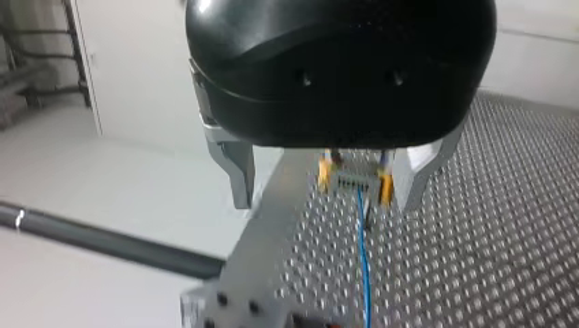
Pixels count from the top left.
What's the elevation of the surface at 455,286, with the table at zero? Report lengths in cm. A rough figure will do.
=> Its height is 0 centimeters.
